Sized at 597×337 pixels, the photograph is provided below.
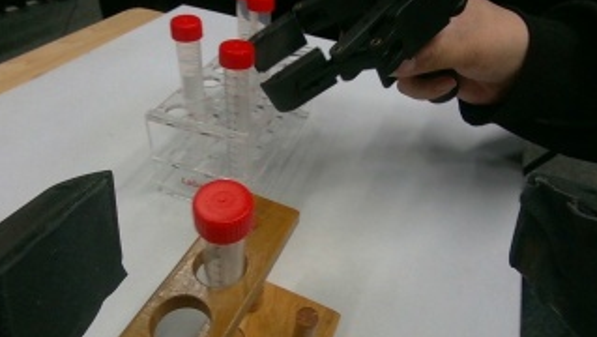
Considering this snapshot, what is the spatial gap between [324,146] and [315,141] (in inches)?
0.46

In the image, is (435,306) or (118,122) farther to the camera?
(118,122)

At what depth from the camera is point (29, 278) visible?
0.060m

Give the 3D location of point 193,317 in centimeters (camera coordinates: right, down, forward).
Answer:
(-6.3, 9.0, 24.1)

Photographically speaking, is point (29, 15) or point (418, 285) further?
point (29, 15)

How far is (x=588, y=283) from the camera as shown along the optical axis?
74 millimetres

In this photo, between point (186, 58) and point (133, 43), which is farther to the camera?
point (133, 43)

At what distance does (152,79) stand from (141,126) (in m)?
0.093

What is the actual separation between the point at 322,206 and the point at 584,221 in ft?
0.829

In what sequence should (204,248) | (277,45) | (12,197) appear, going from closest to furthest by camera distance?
(204,248) → (277,45) → (12,197)

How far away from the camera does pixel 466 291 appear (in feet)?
0.905

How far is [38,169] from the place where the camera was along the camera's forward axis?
32.4 centimetres

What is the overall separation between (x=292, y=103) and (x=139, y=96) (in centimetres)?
24.9

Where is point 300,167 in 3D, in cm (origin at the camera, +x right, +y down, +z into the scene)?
(0.1, -0.1, 35.7)

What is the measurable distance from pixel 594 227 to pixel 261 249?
12.9 cm

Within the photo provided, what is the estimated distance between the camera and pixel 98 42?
55.4cm

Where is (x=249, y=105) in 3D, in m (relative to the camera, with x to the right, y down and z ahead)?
(-0.032, -0.040, 0.262)

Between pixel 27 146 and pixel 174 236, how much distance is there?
0.576 ft

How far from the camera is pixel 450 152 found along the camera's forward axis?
15.56 inches

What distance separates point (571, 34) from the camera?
293 millimetres

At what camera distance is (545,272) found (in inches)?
3.30

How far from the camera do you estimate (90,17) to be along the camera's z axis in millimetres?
2054

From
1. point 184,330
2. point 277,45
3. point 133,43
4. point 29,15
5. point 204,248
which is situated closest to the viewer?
point 204,248
